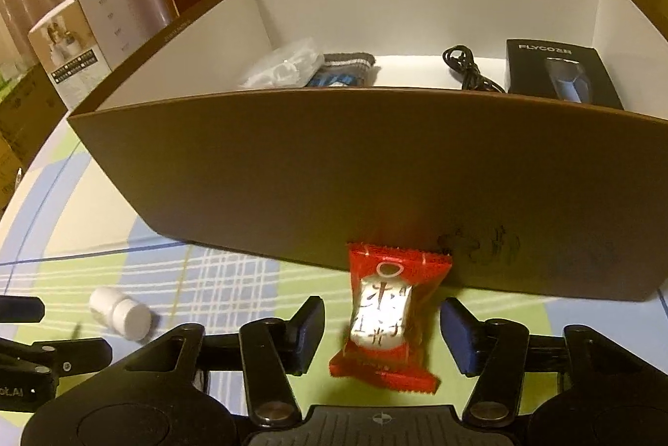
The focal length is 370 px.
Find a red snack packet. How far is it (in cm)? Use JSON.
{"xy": [394, 284], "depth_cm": 16.1}
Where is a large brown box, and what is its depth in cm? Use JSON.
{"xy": [541, 195], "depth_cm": 12.2}
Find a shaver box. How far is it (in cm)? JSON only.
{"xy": [541, 69], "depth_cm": 22.7}
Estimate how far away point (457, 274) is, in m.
0.180
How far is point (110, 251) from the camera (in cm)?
24.6
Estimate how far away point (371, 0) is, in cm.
29.9
